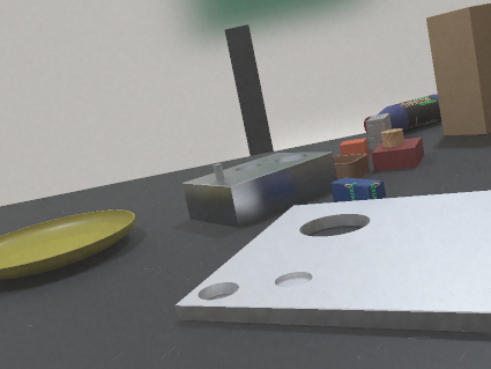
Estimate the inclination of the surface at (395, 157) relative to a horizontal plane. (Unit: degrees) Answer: 90 degrees.
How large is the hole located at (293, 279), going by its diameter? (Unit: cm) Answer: 2.3 cm.
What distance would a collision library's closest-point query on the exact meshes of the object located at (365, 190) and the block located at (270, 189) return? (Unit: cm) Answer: 3.6 cm.
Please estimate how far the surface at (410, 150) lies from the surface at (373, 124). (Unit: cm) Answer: 14.7 cm.
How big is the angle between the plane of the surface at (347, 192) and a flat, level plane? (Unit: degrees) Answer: 90 degrees.
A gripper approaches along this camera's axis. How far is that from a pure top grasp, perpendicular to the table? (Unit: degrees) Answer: 79 degrees.
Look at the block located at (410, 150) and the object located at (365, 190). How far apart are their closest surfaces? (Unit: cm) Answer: 10.8 cm.
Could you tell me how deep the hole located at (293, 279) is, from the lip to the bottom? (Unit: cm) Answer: 0.3 cm.
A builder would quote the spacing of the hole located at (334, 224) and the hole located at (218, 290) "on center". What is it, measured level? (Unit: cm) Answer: 12.6 cm.
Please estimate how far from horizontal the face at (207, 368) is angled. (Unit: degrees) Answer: 0 degrees.
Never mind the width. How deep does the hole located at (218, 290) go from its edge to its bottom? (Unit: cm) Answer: 0.8 cm.
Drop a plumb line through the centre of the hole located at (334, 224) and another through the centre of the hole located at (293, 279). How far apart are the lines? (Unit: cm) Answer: 10.3 cm.
